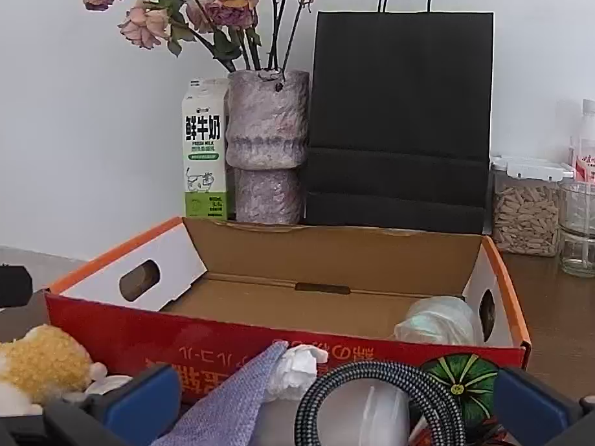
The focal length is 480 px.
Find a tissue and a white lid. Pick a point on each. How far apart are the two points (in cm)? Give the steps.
Tissue: at (292, 375), depth ≈ 24.2 cm
White lid: at (518, 168), depth ≈ 60.2 cm
Difference in the image plane ≈ 31.7 cm
Depth difference = 60.2 - 24.2 = 36.0 cm
Straight-line distance = √(difference in the image plane² + depth difference²) = √(31.7² + 36.0²) = 48.0 cm
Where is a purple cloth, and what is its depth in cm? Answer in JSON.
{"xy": [206, 445], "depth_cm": 20.6}
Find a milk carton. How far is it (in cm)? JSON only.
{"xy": [206, 188], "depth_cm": 76.3}
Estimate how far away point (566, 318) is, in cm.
45.2
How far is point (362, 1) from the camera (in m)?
0.695
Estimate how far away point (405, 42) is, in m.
0.607
